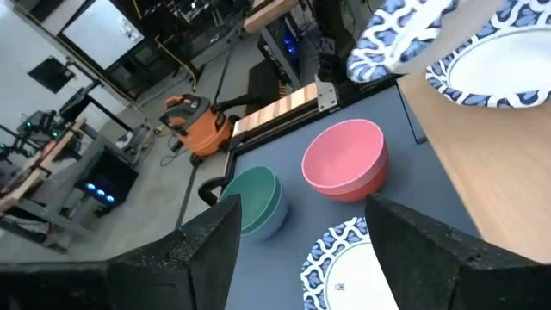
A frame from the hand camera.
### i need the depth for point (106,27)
446 cm

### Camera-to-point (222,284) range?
8 cm

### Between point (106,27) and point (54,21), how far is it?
72 cm

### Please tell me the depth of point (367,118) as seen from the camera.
65 cm

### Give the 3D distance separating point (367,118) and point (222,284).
62 cm

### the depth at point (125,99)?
534 cm

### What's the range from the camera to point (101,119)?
489 cm

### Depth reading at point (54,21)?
430 cm

